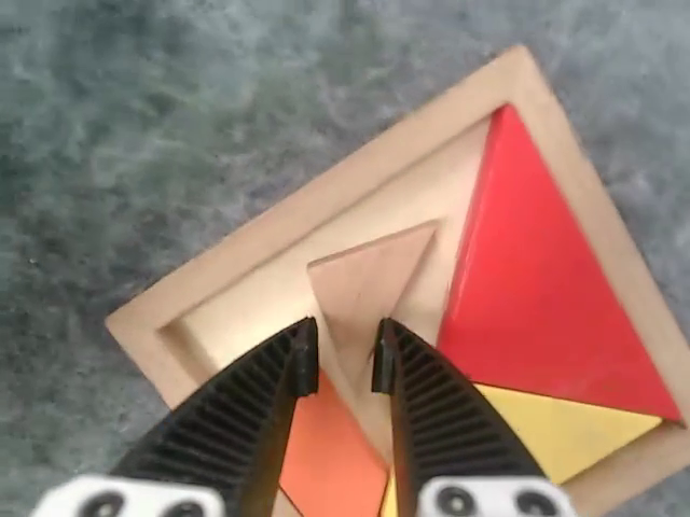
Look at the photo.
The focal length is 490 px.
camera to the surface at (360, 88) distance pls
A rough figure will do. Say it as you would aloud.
Twelve centimetres.
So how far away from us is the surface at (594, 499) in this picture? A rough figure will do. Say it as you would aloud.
Fourteen centimetres.
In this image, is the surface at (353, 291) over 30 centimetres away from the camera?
No.
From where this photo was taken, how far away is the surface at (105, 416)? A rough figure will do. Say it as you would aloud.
Fourteen centimetres.
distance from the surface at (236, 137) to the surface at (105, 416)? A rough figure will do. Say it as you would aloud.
Eight centimetres.
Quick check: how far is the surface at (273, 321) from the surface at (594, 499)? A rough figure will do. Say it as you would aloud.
Ten centimetres.
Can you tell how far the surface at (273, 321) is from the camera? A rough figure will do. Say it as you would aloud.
Thirteen centimetres.
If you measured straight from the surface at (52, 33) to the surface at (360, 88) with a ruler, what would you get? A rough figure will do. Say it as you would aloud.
Seven centimetres.
